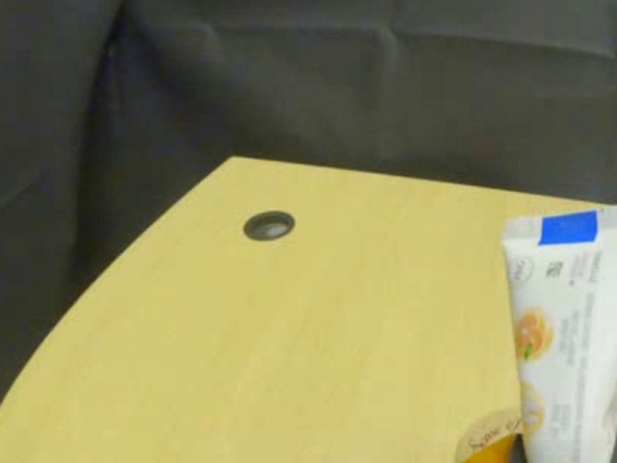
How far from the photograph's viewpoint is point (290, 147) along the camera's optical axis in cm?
96.6

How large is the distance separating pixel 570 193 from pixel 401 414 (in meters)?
0.588

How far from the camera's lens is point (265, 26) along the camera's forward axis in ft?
2.815

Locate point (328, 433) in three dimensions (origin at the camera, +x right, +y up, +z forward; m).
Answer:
(0.001, -0.160, 0.334)

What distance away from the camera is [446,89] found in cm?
75.3

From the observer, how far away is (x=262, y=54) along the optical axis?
0.889 m

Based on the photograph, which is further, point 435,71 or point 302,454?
point 435,71

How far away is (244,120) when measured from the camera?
3.245 feet

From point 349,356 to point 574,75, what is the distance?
575 millimetres

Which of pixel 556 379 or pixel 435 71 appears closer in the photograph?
pixel 556 379

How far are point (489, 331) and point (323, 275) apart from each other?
0.615 feet

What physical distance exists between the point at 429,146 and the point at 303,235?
0.352 meters

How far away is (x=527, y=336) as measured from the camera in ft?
0.312

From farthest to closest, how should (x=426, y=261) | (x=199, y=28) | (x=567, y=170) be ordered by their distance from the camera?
(x=199, y=28) > (x=567, y=170) > (x=426, y=261)

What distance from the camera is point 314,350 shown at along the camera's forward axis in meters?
0.416

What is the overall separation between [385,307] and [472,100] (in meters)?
0.466

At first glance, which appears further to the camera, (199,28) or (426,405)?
(199,28)

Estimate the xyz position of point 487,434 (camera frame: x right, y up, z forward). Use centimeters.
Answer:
(11.2, -16.3, 30.2)

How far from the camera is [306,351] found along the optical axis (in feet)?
1.361

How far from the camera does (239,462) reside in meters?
0.323

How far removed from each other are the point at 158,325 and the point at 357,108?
559 millimetres

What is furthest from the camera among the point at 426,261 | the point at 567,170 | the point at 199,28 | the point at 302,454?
the point at 199,28

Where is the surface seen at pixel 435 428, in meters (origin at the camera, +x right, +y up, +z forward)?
(0.079, -0.160, 0.321)
